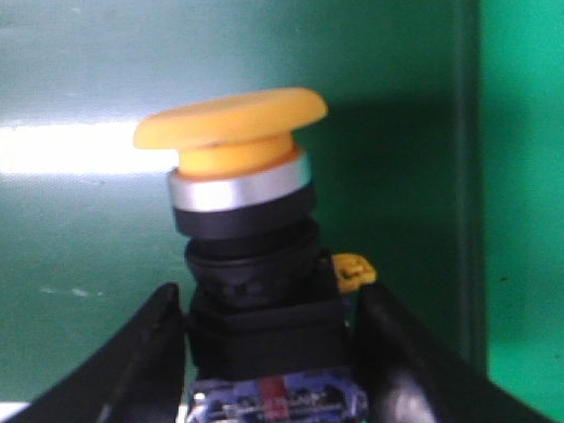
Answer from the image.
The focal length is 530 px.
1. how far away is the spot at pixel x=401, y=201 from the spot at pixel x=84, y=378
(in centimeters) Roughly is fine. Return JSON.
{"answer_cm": 13}
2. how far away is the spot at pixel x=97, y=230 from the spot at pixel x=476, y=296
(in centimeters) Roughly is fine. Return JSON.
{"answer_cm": 13}
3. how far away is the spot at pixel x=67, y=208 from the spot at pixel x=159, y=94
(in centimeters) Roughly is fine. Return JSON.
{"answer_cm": 5}
